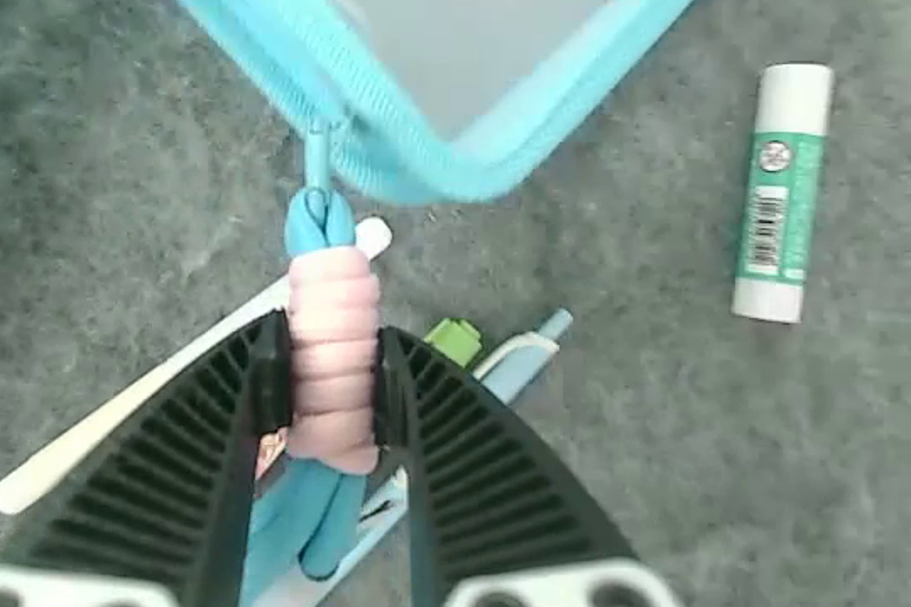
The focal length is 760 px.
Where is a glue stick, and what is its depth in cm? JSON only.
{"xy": [780, 191], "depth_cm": 24.0}
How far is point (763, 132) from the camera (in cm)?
24.6
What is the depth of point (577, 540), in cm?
8.4
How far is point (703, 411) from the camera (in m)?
0.255
